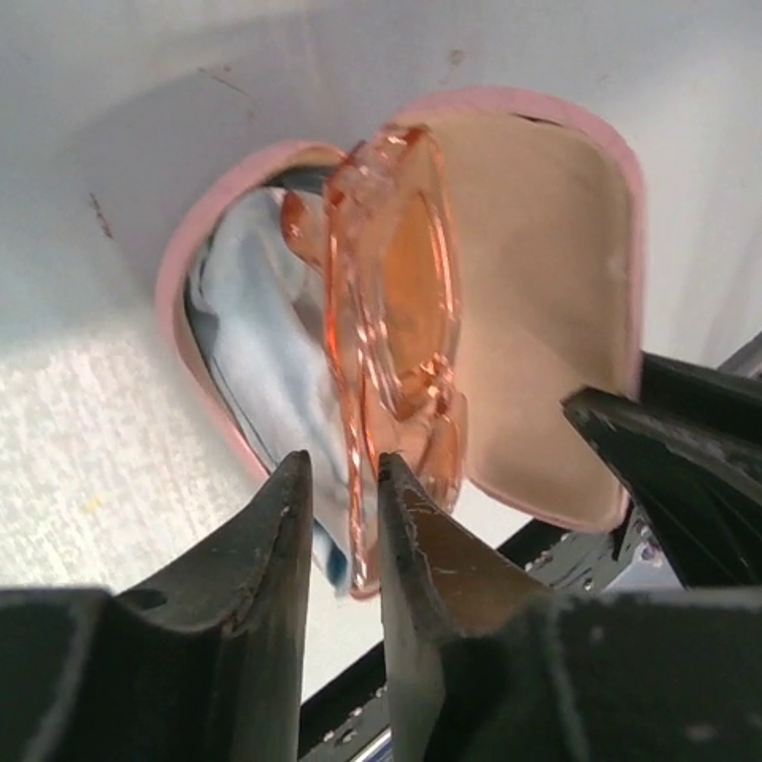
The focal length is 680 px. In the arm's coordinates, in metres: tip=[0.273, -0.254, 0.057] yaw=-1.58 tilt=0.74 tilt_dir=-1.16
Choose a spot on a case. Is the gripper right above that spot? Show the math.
Case: pixel (462, 234)
Where the gripper would land: (264, 401)
Gap right in the image ~ 0.052 m
Gap up in the image ~ 0.034 m
Image right, in the arm's axes = (cos(yaw), sin(yaw)) = (cos(-1.58), sin(-1.58)) = (-0.009, -1.000)
Image up, in the arm's axes = (-sin(yaw), cos(yaw)) = (1.000, -0.009)
Move = gap right * image right + gap up * image up = 0.052 * (-0.009, -1.000) + 0.034 * (1.000, -0.009) = (0.034, -0.052) m
New position = tip + move = (0.273, -0.254) + (0.034, -0.052) = (0.307, -0.306) m
Distance to move = sqrt(0.034**2 + (-0.052)**2) = 0.062 m
Lined up (within 0.02 m)? 0.062 >= 0.02, so no
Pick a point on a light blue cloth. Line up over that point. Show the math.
Light blue cloth: pixel (256, 292)
Where the gripper would land: (264, 401)
Gap right in the image ~ 0.002 m
Gap up in the image ~ 0.029 m
Image right, in the arm's axes = (cos(yaw), sin(yaw)) = (cos(-1.58), sin(-1.58)) = (-0.009, -1.000)
Image up, in the arm's axes = (-sin(yaw), cos(yaw)) = (1.000, -0.009)
Move = gap right * image right + gap up * image up = 0.002 * (-0.009, -1.000) + 0.029 * (1.000, -0.009) = (0.029, -0.002) m
New position = tip + move = (0.273, -0.254) + (0.029, -0.002) = (0.302, -0.256) m
Distance to move = sqrt(0.029**2 + (-0.002)**2) = 0.029 m
Lined up to begin with (within 0.02 m)? 0.029 >= 0.02, so no
